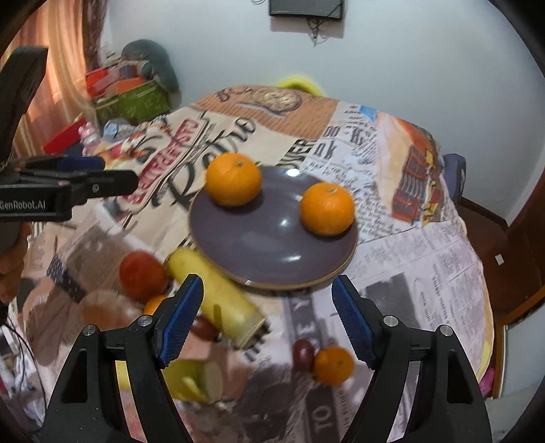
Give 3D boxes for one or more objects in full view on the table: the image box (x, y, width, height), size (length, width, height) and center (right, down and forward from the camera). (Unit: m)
- small orange fruit: [313, 347, 42, 39]; [0.032, 0.031, 0.021]; [0.049, 0.116, 0.135] m
- red tomato: [119, 251, 50, 52]; [0.044, 0.040, 0.038]; [-0.120, 0.055, 0.168] m
- small orange fruit: [300, 182, 55, 54]; [0.058, 0.047, 0.043]; [0.059, -0.008, 0.228] m

